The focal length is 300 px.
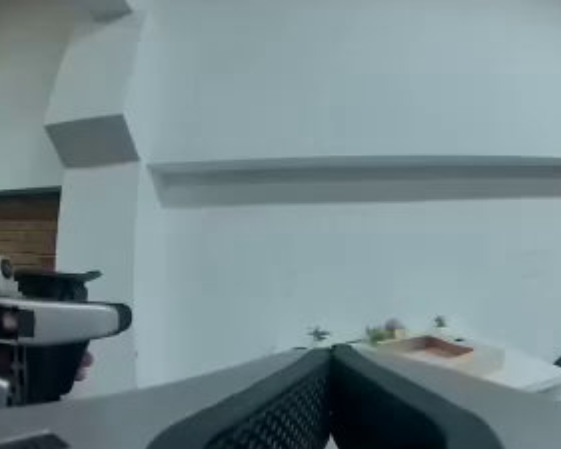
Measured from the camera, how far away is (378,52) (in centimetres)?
114.0

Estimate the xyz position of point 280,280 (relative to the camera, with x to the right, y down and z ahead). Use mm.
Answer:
(-2, 226, 1226)

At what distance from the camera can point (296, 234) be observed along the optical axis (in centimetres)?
124.1

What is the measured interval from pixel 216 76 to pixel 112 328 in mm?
1218

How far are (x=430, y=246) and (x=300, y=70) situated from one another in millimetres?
923

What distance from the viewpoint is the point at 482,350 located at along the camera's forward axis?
70.0 cm

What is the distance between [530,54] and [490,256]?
3.460 ft

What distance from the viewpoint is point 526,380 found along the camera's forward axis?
56.1 cm

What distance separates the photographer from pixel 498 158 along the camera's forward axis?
41.63 inches

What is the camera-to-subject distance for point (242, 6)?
1249 millimetres

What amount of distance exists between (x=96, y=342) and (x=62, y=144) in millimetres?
796

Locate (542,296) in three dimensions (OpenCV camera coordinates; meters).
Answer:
(1.175, 0.359, 1.064)

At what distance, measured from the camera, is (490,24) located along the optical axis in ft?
3.614

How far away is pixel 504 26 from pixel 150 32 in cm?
170.8

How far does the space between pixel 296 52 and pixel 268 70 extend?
0.487ft

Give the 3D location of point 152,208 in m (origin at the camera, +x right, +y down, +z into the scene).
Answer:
(-0.532, -0.061, 1.241)

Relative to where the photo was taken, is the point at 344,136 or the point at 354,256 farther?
the point at 354,256

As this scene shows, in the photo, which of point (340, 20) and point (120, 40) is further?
point (340, 20)

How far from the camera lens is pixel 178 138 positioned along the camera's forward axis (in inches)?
46.64

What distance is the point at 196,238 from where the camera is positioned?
129.0 cm

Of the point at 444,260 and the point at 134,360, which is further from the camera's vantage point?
the point at 444,260
